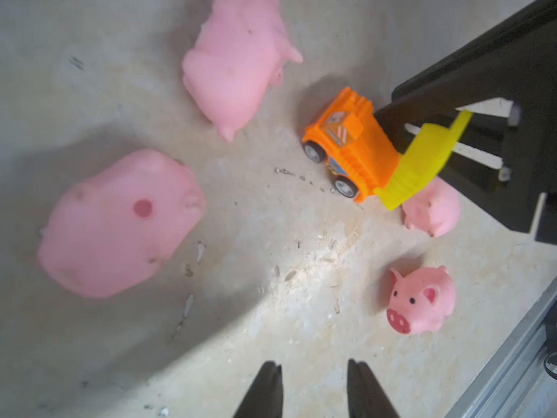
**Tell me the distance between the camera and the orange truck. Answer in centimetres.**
~10.6cm

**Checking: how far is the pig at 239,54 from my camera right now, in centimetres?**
~7.9cm

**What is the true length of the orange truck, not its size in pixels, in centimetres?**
~4.0cm

